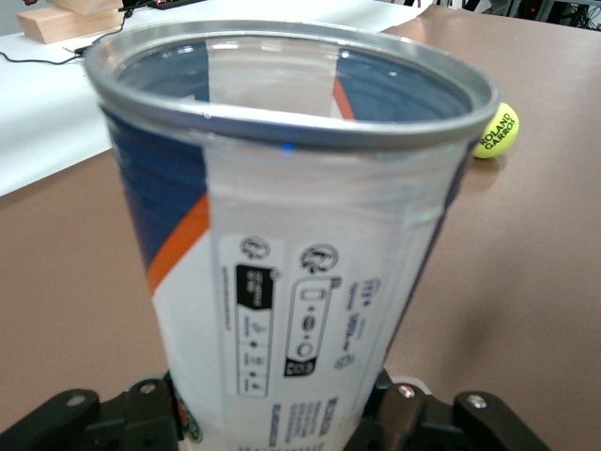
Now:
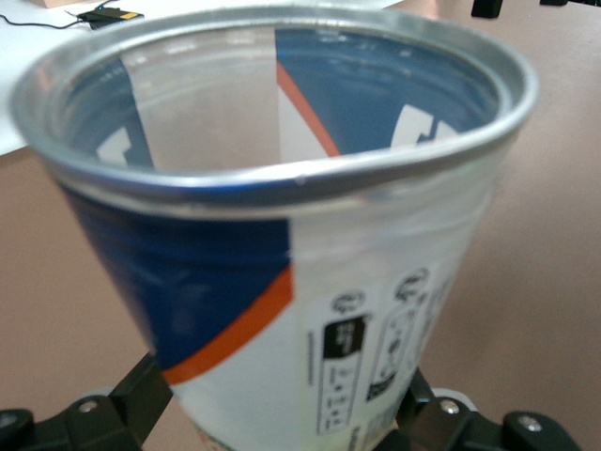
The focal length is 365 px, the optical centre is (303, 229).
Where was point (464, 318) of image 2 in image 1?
[457, 356]
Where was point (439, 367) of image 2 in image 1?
hidden
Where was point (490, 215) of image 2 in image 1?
[481, 246]
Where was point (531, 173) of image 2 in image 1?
[520, 201]
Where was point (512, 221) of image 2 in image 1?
[502, 252]
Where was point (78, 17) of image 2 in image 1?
[75, 52]
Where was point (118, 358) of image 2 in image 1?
hidden
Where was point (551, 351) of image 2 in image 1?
[545, 389]
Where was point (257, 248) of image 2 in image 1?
moved
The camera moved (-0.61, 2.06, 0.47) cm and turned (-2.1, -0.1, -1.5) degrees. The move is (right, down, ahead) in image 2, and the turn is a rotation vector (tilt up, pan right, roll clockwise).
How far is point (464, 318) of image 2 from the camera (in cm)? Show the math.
Same point in image 1: (457, 356)
Lens distortion: small
With the camera's turn undone = (457, 356) rotated by (2.1, 0.1, 1.5) degrees = (453, 345)
Disparity in y = 345 - 318 = 27 px
Pixels from centre = 345 - 229 = 116 px
Depth = (focal length · move down - pixels from centre · move ahead) / disparity = (365 · 2.06 - 116 · 0.47) / 27 = (751.9 - 54.52) / 27 = 697.38 / 27 = 25.8 cm
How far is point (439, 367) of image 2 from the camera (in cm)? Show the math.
Same point in image 1: hidden, so can't triangulate
Depth by eye ≈ 23.4 cm
